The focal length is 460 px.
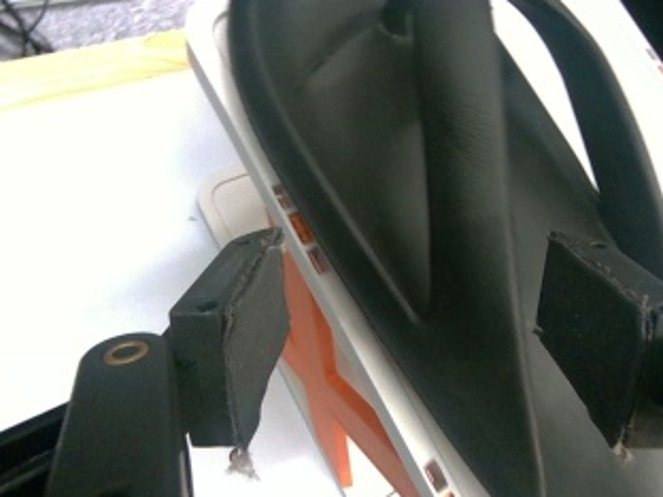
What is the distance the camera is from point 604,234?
0.164 metres

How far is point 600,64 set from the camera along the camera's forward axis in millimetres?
148

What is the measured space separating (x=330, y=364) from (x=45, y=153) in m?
0.253

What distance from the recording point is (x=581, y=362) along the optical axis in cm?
8.5

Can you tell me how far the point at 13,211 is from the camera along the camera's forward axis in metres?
0.310

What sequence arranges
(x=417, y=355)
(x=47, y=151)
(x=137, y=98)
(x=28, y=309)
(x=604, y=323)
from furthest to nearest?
(x=137, y=98) → (x=47, y=151) → (x=28, y=309) → (x=417, y=355) → (x=604, y=323)

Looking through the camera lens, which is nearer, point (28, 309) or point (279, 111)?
point (279, 111)

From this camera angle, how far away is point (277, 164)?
0.510ft

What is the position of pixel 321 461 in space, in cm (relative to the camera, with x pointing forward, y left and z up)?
(30.3, 0.6, -14.0)

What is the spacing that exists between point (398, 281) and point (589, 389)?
65 millimetres

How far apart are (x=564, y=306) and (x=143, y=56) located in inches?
14.95

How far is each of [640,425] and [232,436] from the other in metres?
0.068

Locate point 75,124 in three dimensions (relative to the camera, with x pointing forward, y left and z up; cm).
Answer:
(33.7, 17.7, 8.7)

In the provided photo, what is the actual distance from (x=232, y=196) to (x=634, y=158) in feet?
0.835

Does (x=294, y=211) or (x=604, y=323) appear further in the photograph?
(x=294, y=211)

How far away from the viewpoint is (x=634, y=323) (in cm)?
6.9

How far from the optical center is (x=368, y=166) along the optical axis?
0.502ft

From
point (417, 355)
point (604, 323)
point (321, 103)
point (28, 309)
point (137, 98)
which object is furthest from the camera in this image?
point (137, 98)

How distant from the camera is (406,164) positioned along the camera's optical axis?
0.515 feet

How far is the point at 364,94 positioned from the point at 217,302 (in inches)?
4.52

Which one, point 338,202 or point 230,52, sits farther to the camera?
point 230,52

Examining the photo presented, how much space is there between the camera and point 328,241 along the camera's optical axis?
5.89 inches

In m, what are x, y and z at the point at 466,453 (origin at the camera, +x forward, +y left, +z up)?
(0.135, -0.041, -0.062)
